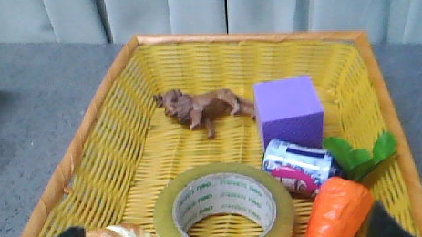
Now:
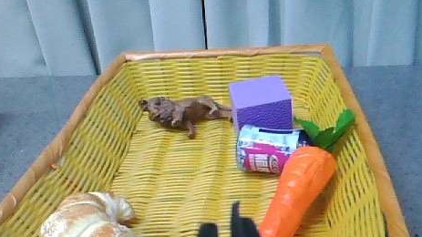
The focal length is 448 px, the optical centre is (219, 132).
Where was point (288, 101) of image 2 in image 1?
[319, 114]
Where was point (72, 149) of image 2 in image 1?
[85, 163]
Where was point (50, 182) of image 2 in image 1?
[63, 212]
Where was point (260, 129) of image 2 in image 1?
[287, 149]
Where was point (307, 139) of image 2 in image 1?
[340, 167]
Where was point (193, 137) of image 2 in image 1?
[213, 137]
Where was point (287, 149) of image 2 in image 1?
[317, 176]
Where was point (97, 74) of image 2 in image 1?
[109, 42]
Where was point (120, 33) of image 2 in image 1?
out of view
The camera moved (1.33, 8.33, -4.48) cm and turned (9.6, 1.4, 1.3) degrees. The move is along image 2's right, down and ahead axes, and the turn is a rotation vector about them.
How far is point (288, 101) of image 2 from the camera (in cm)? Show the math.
In image 1: (319, 114)
Lens distortion: small
Corrected for the turn = (319, 114) rotated by (-9.6, -1.4, -1.3) degrees = (309, 187)
Disparity in y = 187 - 101 = 86 px
Pixels from centre = 187 - 132 = 55 px
Depth = (focal length · move down - pixels from centre · move ahead) / disparity = (448 · 8.33 - 55 · (-4.48)) / 86 = (3731.84 - (-246.4)) / 86 = 3978.24 / 86 = 46.3 cm
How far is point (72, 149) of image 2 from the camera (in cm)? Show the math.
In image 1: (85, 163)
Lens distortion: small
Corrected for the turn = (85, 163) rotated by (-9.6, -1.4, -1.3) degrees = (71, 244)
Disparity in y = 244 - 149 = 95 px
Pixels from centre = 244 - 132 = 112 px
Depth = (focal length · move down - pixels from centre · move ahead) / disparity = (448 · 8.33 - 112 · (-4.48)) / 95 = (3731.84 - (-501.76)) / 95 = 4233.6 / 95 = 44.6 cm
